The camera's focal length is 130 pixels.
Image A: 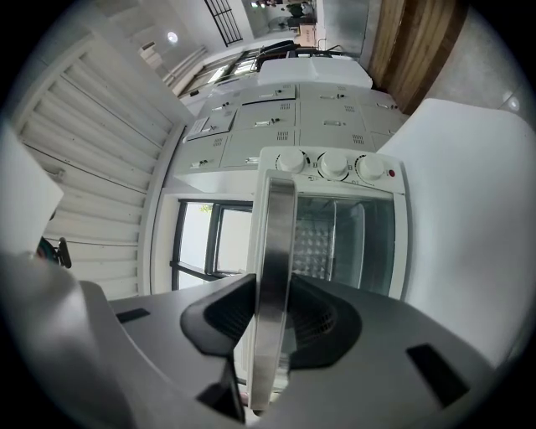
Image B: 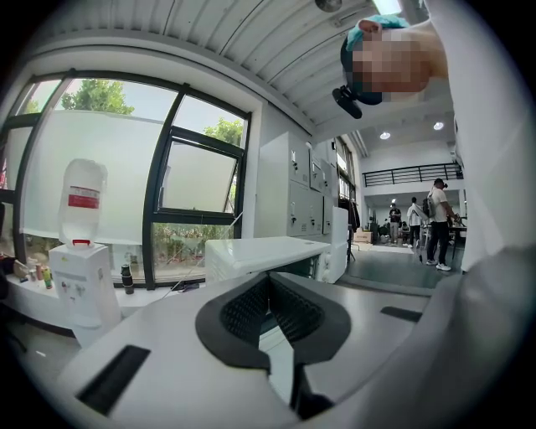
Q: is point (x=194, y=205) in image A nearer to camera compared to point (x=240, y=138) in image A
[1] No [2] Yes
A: [1] No
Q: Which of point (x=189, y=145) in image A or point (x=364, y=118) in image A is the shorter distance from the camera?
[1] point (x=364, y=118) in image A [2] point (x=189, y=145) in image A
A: [1] point (x=364, y=118) in image A
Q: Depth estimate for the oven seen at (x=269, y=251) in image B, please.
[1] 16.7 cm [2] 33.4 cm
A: [2] 33.4 cm
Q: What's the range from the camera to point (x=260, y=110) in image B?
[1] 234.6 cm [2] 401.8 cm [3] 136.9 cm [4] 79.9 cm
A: [3] 136.9 cm
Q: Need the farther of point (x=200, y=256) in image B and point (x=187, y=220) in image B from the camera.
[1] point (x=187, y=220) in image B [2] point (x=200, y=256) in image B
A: [2] point (x=200, y=256) in image B
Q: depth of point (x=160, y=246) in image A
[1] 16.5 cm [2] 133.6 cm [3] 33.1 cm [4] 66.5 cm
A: [2] 133.6 cm
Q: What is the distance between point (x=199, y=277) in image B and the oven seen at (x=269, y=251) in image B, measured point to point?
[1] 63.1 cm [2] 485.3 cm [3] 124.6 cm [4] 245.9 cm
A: [3] 124.6 cm
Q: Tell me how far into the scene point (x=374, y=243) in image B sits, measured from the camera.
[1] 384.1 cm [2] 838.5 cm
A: [1] 384.1 cm
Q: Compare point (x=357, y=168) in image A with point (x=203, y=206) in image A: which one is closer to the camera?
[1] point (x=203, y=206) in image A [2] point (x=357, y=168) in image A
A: [2] point (x=357, y=168) in image A
